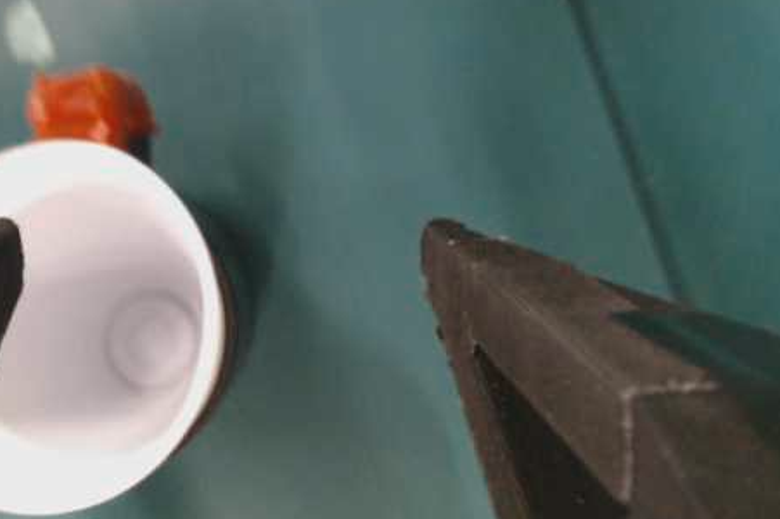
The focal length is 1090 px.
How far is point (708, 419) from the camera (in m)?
0.065
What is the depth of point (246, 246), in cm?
32.0
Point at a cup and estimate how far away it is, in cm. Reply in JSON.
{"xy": [109, 365], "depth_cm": 31.3}
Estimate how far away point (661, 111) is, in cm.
30.6
